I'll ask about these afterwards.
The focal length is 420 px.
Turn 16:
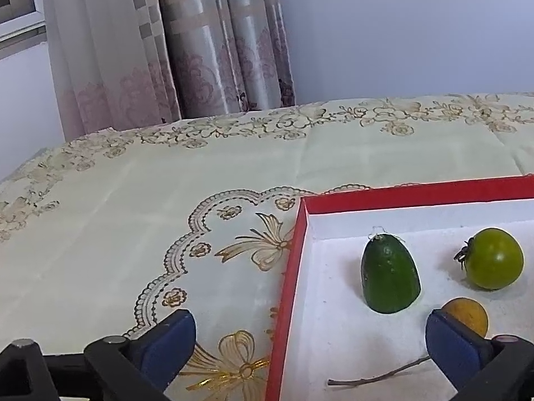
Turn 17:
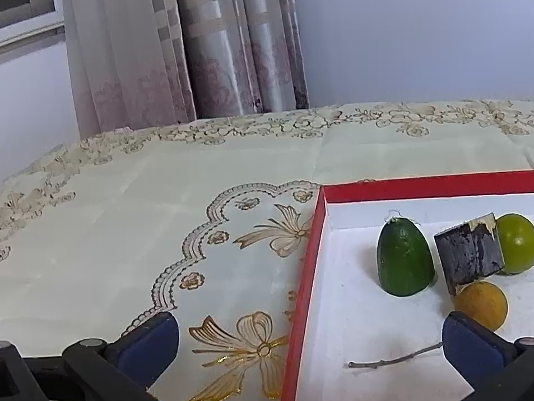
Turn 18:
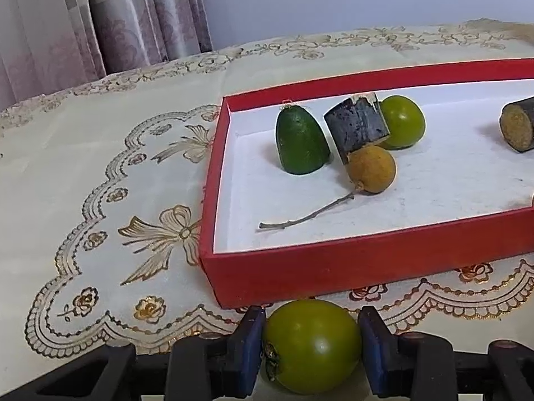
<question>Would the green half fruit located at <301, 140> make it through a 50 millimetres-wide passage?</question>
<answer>Yes</answer>
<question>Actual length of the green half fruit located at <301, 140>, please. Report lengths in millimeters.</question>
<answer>End to end, the green half fruit located at <301, 140> spans about 45 millimetres.</answer>
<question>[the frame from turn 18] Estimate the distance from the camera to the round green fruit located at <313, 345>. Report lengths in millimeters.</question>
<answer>The range from the camera to the round green fruit located at <313, 345> is 130 millimetres.</answer>
